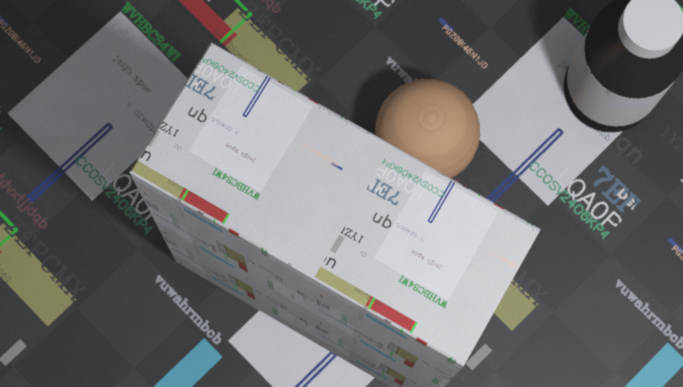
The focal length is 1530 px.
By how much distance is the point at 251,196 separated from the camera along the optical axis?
24.56 inches

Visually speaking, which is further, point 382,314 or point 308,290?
point 308,290

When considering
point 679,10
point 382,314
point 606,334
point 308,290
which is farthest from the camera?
point 606,334

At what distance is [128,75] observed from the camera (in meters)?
0.859

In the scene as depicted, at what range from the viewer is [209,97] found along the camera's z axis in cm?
63.2

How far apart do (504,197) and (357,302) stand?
0.822 ft

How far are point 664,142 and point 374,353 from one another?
0.233 m

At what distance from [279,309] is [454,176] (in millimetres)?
124

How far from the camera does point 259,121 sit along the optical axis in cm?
63.1

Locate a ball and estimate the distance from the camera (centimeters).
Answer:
[431,124], 79.7 centimeters

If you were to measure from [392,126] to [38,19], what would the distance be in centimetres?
21.7

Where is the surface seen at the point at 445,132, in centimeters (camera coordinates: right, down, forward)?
(5.5, -3.2, 79.8)

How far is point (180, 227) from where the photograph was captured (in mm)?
696

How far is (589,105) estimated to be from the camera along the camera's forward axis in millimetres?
826

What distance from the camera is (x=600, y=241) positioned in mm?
843

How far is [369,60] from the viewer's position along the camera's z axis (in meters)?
0.863

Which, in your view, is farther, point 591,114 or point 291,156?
point 591,114

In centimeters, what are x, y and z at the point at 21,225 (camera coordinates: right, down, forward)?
(-17.6, 1.8, 84.0)
